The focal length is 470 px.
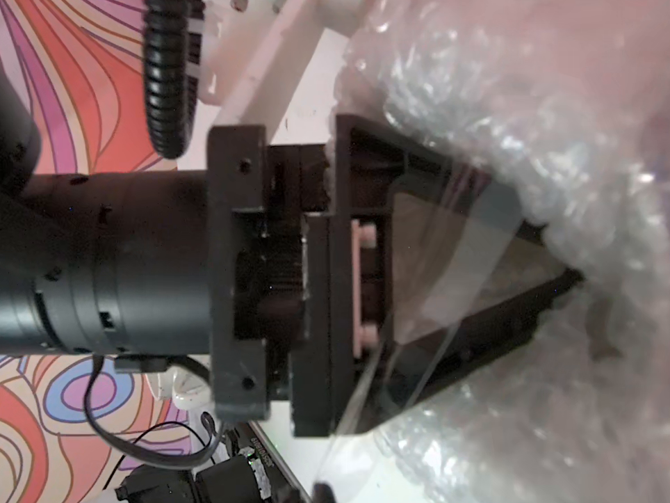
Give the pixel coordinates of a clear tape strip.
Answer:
(434, 292)

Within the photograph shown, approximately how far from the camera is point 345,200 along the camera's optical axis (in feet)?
0.36

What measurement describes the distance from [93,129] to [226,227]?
566 millimetres

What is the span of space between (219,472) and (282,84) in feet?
1.39

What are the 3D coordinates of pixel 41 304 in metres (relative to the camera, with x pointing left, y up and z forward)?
(0.087, -0.015, 0.135)

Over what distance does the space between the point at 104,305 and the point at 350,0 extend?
109 mm

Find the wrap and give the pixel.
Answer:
[570, 118]

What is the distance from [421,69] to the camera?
0.11 m

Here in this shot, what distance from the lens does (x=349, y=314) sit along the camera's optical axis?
110 mm

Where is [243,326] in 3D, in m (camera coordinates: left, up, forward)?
(0.023, -0.018, 0.118)

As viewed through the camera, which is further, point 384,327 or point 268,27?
point 268,27

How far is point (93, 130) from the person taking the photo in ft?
1.92

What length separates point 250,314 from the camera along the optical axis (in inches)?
4.74

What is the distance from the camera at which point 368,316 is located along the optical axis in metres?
0.12

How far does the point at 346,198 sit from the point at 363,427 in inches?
2.02

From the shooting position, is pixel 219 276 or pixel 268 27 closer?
pixel 219 276

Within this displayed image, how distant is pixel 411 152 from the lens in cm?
11.1

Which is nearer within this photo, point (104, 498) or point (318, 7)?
point (318, 7)

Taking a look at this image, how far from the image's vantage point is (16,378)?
603mm
